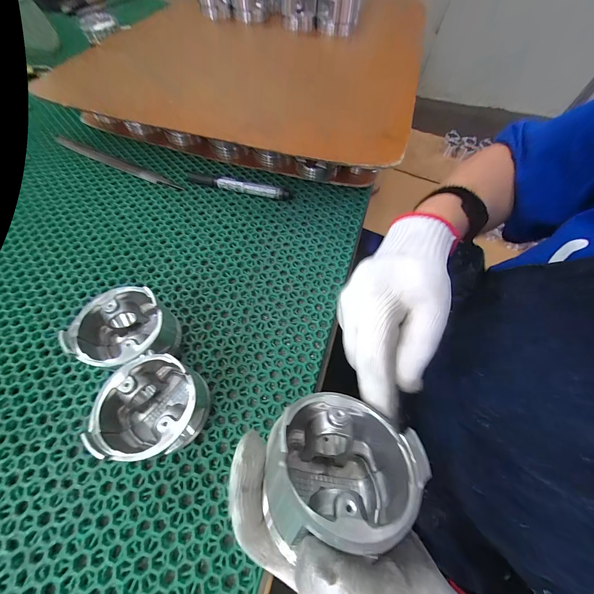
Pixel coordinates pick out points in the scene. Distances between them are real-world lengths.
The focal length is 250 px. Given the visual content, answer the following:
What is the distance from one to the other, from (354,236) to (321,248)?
0.047 meters

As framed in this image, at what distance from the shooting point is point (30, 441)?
0.210 metres

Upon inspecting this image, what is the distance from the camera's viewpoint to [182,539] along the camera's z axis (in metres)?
0.186

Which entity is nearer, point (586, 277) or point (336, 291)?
point (586, 277)

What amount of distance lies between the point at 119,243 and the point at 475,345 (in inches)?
15.27

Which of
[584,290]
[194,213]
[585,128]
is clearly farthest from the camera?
[194,213]

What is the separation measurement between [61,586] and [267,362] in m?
0.203

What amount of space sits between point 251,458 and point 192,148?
442 millimetres

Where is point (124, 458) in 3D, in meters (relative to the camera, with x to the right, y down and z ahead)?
(-0.114, 0.107, 0.166)

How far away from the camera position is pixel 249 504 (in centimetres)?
13.2

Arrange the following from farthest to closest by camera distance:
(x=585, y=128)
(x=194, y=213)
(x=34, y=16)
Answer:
(x=34, y=16)
(x=194, y=213)
(x=585, y=128)

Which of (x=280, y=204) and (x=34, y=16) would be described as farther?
(x=34, y=16)

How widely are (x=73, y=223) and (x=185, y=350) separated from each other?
0.237m

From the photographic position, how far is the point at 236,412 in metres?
0.228

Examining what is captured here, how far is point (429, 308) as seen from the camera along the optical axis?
0.517 feet

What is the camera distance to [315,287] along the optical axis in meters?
0.290

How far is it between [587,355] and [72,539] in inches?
14.00

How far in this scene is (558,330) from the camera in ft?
0.490

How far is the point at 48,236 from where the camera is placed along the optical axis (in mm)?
308

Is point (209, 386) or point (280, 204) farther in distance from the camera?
point (280, 204)

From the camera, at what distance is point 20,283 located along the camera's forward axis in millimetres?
278

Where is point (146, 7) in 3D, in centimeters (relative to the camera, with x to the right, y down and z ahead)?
(-42.0, -80.7, 70.1)

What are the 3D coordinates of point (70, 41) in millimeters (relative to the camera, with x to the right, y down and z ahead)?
(-493, -555, 547)
